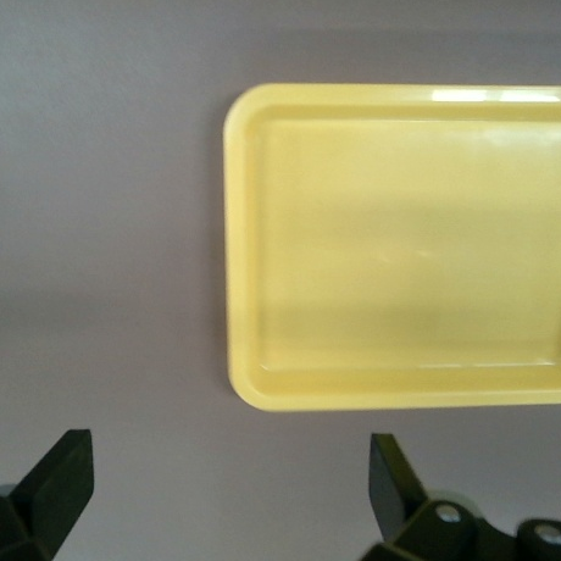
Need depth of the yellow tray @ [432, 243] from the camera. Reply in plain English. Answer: Along the camera's viewing axis, the yellow tray @ [432, 243] is 15.8 in out.
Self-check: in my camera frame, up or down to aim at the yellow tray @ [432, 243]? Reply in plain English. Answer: Pointing the TCP at the yellow tray @ [432, 243] means moving it in the image up.
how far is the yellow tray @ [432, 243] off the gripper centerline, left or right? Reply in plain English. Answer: Laterally, the yellow tray @ [432, 243] lies away from the gripper tips by 6.1 in to the right.
